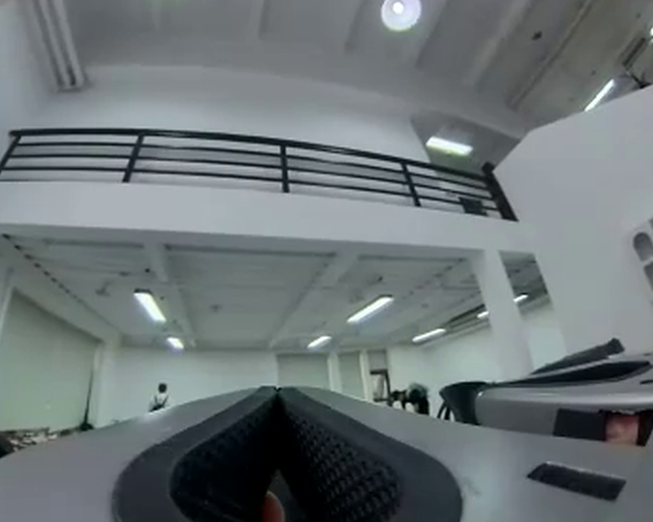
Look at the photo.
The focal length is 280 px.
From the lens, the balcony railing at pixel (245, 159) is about 263 cm away.
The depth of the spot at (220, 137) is 256 cm.
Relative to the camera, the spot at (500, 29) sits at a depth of 400 cm.
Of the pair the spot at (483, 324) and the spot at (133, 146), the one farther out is the spot at (483, 324).
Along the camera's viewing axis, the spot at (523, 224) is 335 cm out.
